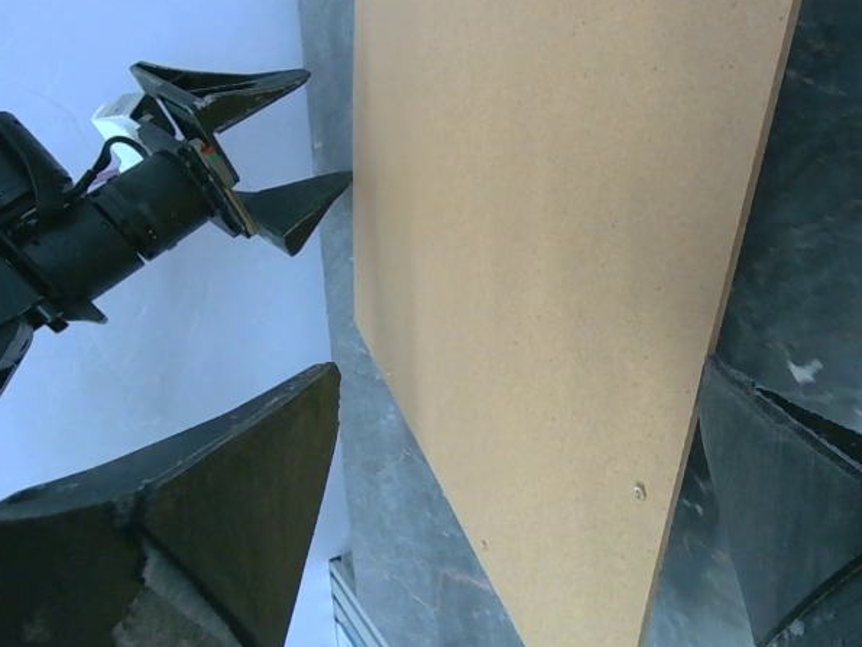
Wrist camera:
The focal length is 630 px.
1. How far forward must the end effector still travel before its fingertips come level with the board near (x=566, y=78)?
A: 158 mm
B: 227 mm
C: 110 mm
C
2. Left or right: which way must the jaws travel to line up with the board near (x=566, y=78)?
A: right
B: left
A
